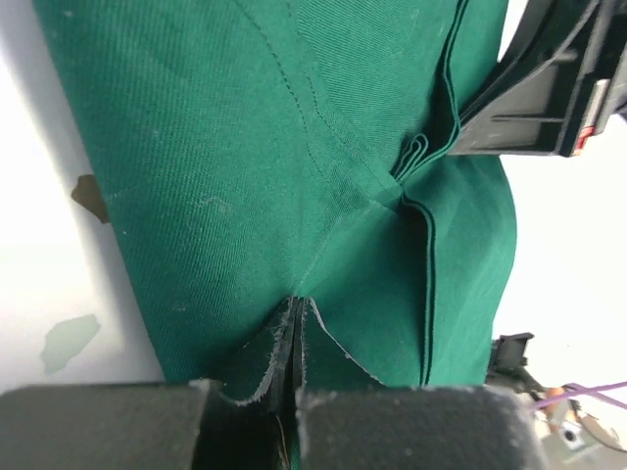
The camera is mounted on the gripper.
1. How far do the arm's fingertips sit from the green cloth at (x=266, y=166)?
Around 57 mm to the green cloth at (x=266, y=166).
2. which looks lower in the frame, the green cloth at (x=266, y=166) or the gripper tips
In the frame, the gripper tips appear lower than the green cloth at (x=266, y=166).
